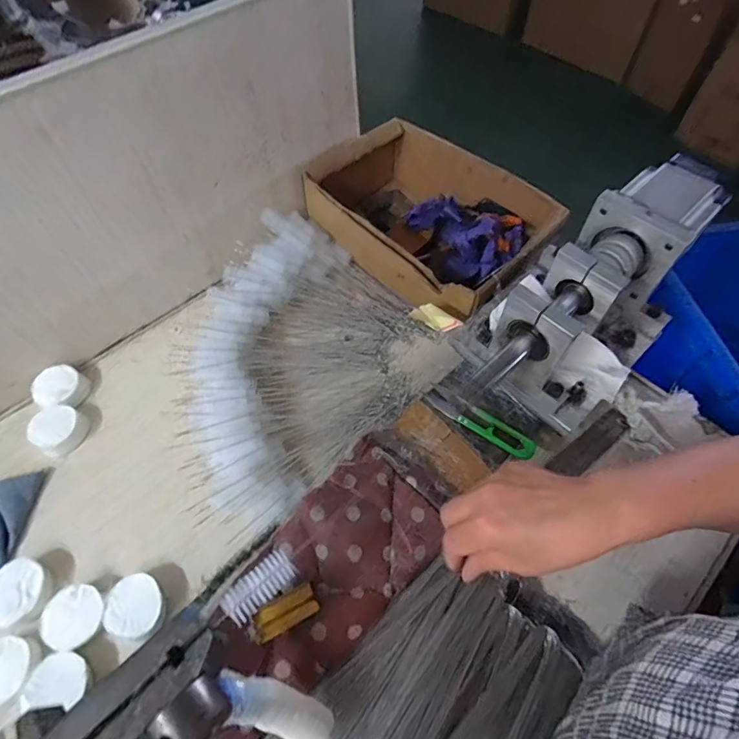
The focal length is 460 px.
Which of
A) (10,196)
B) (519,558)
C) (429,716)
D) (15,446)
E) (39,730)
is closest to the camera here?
(39,730)

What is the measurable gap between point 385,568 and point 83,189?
1.417 feet

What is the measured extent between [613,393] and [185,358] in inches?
16.44

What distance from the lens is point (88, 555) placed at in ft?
1.384

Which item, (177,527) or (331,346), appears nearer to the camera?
(177,527)

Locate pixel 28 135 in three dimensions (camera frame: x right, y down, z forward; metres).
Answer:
(-0.278, -0.190, 0.373)

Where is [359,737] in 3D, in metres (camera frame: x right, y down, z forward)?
(-0.007, 0.266, 0.331)

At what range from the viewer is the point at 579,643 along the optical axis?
377 mm

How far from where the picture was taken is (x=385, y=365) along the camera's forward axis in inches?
20.83

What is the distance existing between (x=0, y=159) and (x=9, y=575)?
0.348m

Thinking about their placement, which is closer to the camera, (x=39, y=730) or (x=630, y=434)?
(x=39, y=730)

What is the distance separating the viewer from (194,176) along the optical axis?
0.490 meters

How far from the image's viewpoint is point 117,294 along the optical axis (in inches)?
20.27

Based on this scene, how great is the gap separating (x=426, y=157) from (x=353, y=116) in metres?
0.111

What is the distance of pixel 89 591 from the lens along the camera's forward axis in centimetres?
38.9

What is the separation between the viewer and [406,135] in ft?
2.070

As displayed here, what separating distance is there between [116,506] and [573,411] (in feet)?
1.465

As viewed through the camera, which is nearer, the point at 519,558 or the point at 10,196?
the point at 519,558

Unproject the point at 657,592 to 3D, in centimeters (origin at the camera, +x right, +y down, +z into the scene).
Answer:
(25.7, 19.9, 40.9)

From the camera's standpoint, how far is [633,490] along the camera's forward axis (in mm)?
303

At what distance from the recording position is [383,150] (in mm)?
659

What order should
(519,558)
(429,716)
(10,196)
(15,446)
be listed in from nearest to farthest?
(519,558)
(429,716)
(10,196)
(15,446)

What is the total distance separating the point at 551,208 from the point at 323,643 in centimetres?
52.3
